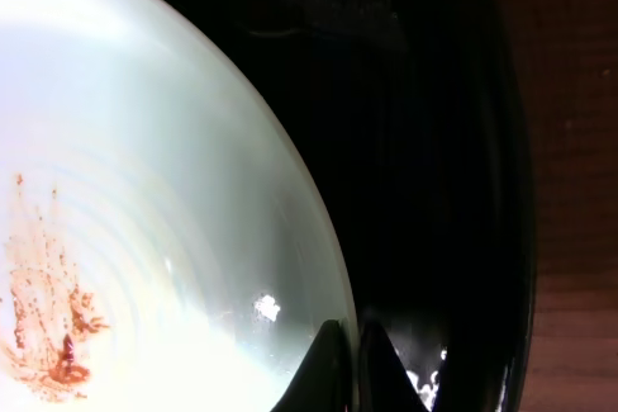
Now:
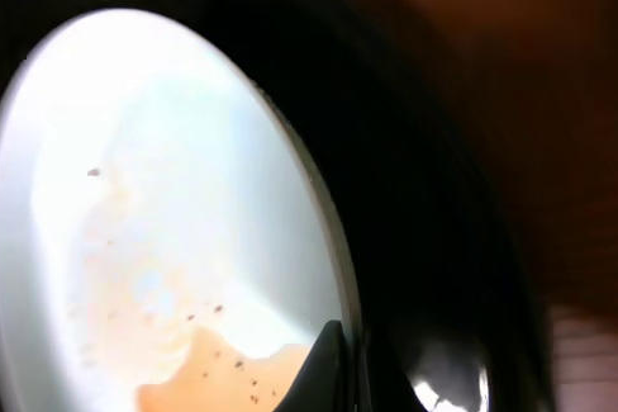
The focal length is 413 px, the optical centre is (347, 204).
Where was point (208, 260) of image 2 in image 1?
[85, 155]
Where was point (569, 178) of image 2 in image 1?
[561, 131]
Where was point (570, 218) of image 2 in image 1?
[551, 174]
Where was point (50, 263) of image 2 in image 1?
out of view
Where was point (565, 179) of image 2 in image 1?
[557, 131]
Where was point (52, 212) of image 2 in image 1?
out of view
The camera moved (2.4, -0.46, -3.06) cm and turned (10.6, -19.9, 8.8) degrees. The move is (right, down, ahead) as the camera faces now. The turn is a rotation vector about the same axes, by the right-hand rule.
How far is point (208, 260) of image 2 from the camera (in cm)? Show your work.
Same point in image 1: (85, 155)
Lens distortion: small
Without the rotation = (85, 155) rotated by (-10.6, 19.9, -8.8) degrees = (257, 259)
Shift in x = 257 - 208 = 49 px
Pixels from centre = 257 - 347 = -90 px
Depth = (focal length * move right - pixels from centre * move ahead) / shift = (413 * 2.4 - (-90) * (-3.06)) / 49 = (991.2 - 275.4) / 49 = 715.8 / 49 = 14.6 cm
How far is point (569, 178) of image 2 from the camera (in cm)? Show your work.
Same point in image 1: (561, 131)
Lens distortion: small
Without the rotation = (561, 131) rotated by (-10.6, 19.9, -8.8) degrees = (770, 146)
Shift in x = 770 - 569 = 201 px
Pixels from centre = 770 - 347 = 423 px
Depth = (focal length * move right - pixels from centre * move ahead) / shift = (413 * 2.4 - 423 * (-3.06)) / 201 = (991.2 - (-1294.38)) / 201 = 2285.58 / 201 = 11.4 cm
